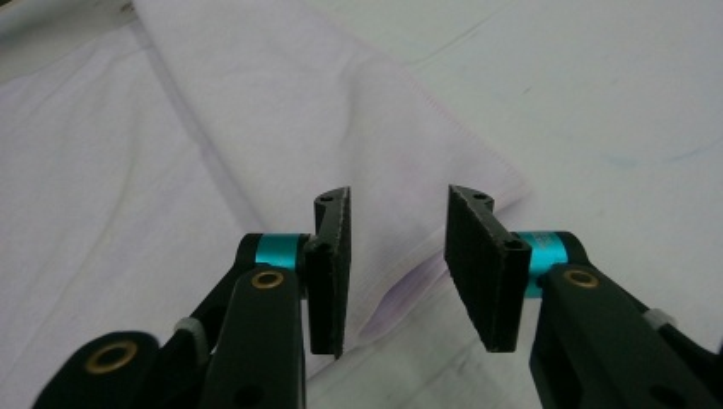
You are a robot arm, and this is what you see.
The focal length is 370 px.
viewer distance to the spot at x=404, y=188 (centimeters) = 16.7
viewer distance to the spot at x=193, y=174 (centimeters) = 20.8
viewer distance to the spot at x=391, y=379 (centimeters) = 13.0
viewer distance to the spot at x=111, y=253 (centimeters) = 19.1
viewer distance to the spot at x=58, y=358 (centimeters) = 16.5
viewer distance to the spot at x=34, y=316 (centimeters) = 18.1
